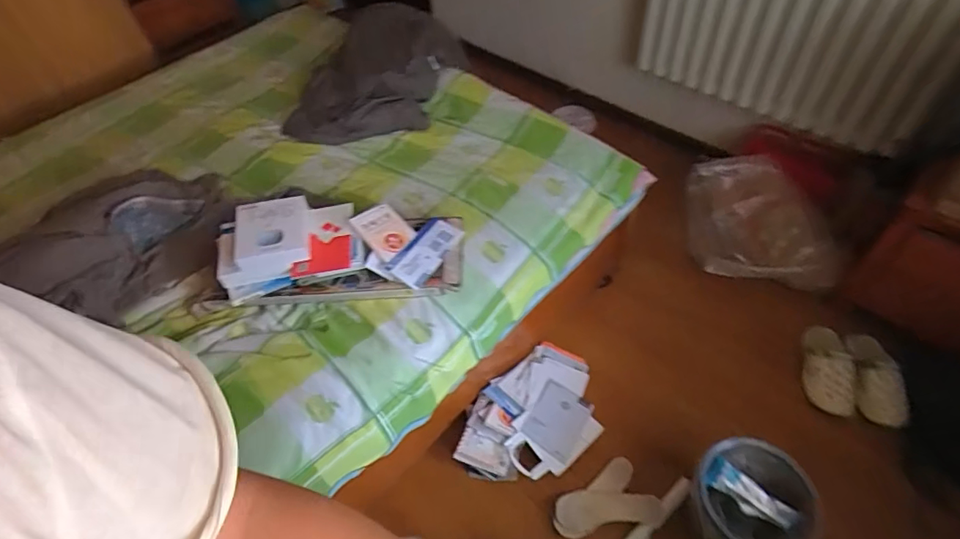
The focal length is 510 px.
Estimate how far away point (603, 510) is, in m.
1.30
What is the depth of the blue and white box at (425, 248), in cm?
127.8
